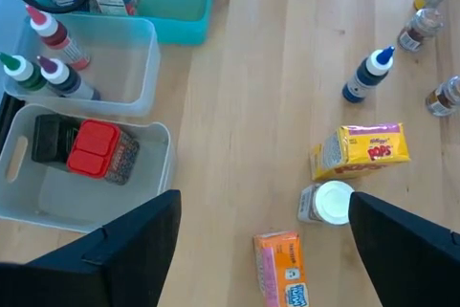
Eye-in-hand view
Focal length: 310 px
| width of the red-lidded container | 3 inches |
| depth reading for the red-lidded container | 14 inches |
| spatial distance the yellow box at (362,148) to the orange box at (277,249) | 5 inches |
| point-to-point distance the white-capped jar at (324,198)–the red-lidded container at (105,148) | 10 inches |
| lens-to-orange box at (277,249) distance | 11 inches |
| the white-capped jar distance from viewpoint | 13 inches |
